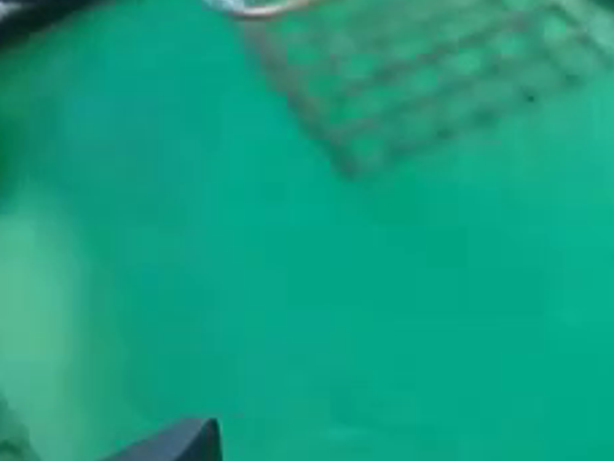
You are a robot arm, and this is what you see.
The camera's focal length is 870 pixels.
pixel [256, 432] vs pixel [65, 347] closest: Pixel [256, 432].
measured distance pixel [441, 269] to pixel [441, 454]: 0.094 m.
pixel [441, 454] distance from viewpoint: 0.343 m.
